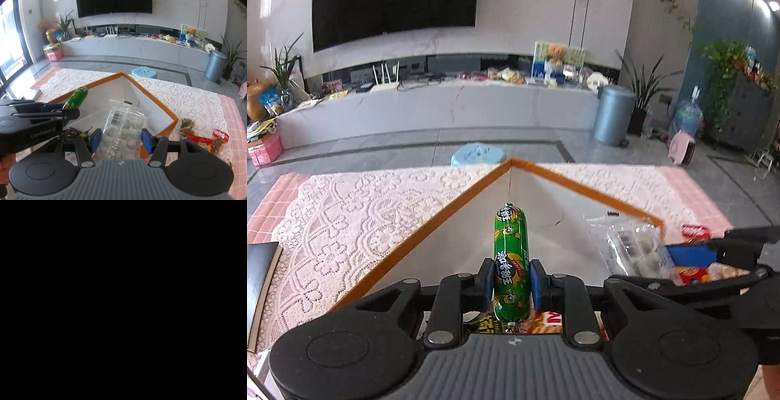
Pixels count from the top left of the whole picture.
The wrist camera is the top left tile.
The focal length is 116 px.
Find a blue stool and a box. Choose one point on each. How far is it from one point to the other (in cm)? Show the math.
Blue stool: pixel (144, 72), depth ≈ 100.5 cm
Box: pixel (157, 112), depth ≈ 26.0 cm
Offset in the image plane ≈ 33.1 cm
Depth offset = 100.5 − 26.0 = 74.5 cm
Total distance = √(offset in the image plane² + depth offset²) = √(33.1² + 74.5²) = 81.5 cm
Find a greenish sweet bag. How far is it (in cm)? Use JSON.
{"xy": [187, 125], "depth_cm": 28.0}
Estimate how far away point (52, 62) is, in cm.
181.6
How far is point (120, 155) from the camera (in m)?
0.121
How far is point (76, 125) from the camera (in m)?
0.333
